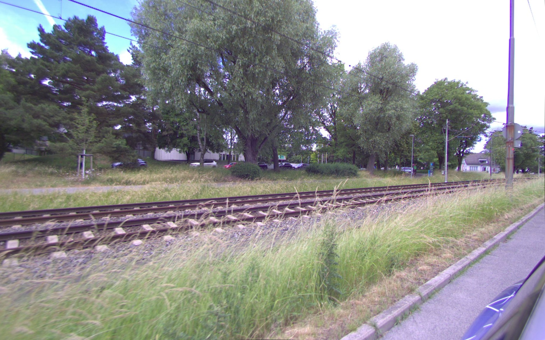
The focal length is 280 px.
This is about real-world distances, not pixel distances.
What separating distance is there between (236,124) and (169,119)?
2454 centimetres

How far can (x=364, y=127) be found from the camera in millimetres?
38209

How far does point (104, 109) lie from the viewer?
2292 cm

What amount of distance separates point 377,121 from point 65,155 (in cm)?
3477

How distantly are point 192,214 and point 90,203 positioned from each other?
5.81 m

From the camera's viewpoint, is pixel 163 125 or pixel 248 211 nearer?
pixel 248 211

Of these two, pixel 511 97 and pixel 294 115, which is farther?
pixel 294 115

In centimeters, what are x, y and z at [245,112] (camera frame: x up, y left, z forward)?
(429, 191, 2334)

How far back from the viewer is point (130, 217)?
7.88 meters

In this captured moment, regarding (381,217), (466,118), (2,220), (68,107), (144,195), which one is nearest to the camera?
(2,220)

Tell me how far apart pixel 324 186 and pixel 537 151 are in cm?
9140

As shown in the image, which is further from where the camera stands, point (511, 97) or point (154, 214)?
point (511, 97)

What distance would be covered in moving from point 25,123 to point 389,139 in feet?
131

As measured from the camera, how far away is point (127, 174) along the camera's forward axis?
1977 cm

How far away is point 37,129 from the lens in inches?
805

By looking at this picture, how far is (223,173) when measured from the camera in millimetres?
25458

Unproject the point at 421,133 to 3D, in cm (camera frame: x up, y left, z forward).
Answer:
(532, -2576, 4745)

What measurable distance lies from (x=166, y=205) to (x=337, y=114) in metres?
42.0

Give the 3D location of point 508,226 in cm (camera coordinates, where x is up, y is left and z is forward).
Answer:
(-139, -574, 676)

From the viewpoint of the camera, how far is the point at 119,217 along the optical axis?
7808mm

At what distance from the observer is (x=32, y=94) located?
22987 millimetres

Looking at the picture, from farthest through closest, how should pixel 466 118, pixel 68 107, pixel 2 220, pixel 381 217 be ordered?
pixel 466 118 → pixel 68 107 → pixel 381 217 → pixel 2 220

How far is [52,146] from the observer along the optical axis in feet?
66.1
